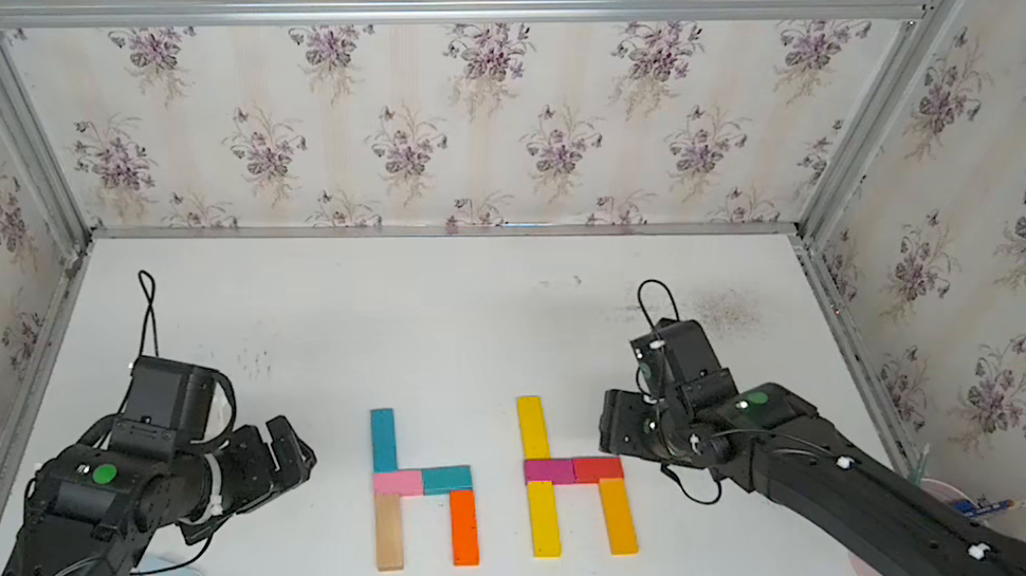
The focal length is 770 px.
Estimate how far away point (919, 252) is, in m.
1.043
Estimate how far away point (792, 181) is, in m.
1.219
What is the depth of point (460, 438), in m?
0.993
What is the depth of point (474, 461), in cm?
97.2
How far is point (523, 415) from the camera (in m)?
1.015
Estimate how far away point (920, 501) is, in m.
0.506
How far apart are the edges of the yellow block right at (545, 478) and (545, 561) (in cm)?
10.0
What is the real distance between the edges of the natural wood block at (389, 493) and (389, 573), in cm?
9.2
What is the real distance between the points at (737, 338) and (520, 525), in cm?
44.0
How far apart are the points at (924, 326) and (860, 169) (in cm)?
25.9
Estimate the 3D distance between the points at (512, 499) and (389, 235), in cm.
50.0
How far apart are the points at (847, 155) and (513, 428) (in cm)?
65.4
